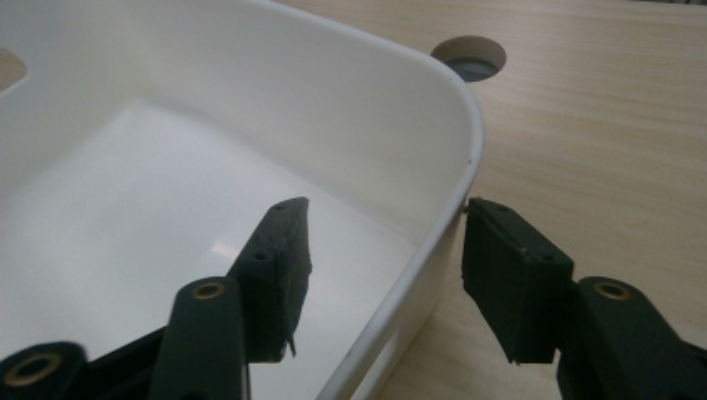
I want the one farther from the camera, point [110, 200] or point [492, 182].
Answer:
point [110, 200]
Work out how far point [579, 249] is from the camera's viewpoint. (in m) Roughly is fine.
Answer:
0.17 m
How long would a straight line from point [110, 200] to point [579, 249] be in m? Roughly is fine.
Answer:
0.26 m
What's the range from the camera to point [386, 164] in m? Roughly is fine.
Answer:
0.18 m
